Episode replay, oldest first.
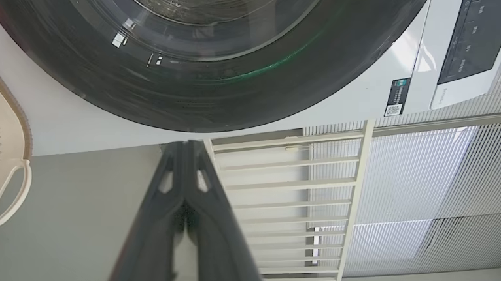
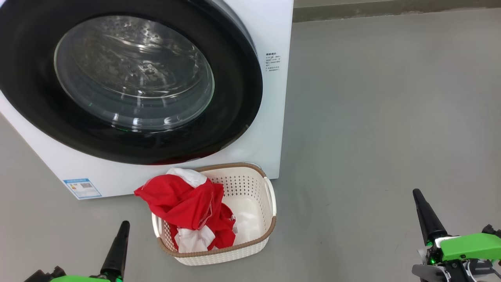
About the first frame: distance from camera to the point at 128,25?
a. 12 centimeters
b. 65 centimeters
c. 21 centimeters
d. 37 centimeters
d. 37 centimeters

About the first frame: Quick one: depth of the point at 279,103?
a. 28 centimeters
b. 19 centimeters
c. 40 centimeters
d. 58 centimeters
c. 40 centimeters

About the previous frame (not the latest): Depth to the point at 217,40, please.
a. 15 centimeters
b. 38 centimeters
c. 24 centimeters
b. 38 centimeters

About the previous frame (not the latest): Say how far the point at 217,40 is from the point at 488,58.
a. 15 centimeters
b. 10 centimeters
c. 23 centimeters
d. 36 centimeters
d. 36 centimeters

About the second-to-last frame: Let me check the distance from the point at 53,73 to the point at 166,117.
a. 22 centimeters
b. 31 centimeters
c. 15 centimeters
c. 15 centimeters

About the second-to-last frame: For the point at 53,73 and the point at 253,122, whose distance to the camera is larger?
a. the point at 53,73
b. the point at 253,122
b. the point at 253,122

